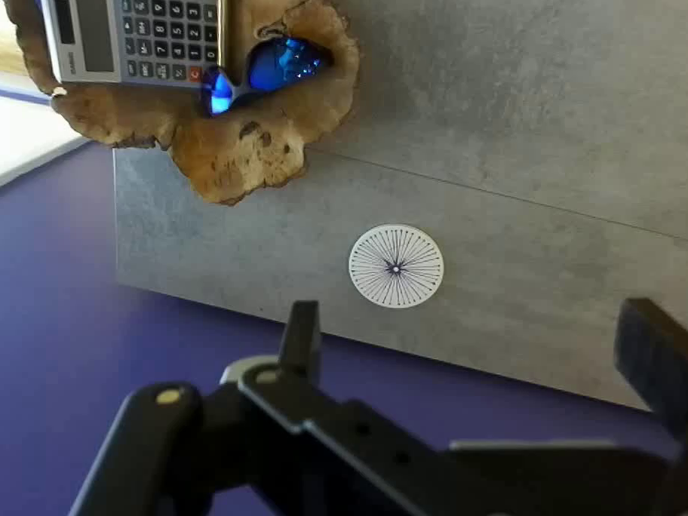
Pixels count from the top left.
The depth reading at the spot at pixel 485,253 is 587mm.
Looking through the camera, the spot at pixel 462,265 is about 599mm away.
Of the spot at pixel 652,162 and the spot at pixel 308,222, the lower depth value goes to the spot at pixel 652,162.
